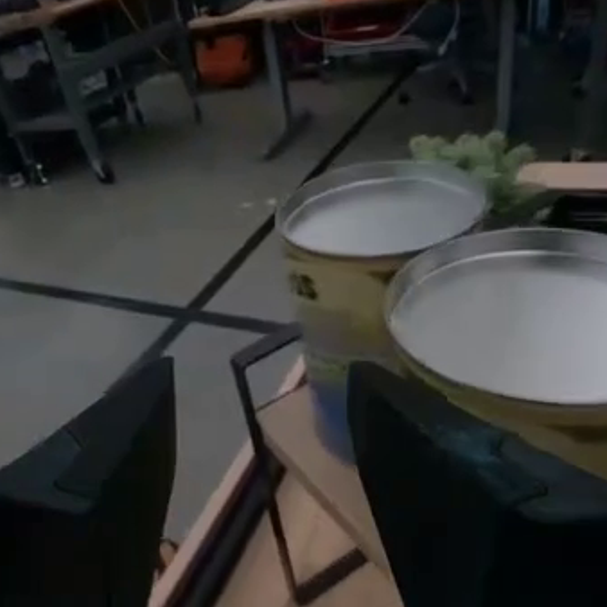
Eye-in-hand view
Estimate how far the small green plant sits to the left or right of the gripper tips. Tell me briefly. 19.5 cm to the right.
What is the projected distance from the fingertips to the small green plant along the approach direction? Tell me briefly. About 38.0 cm along the axis.
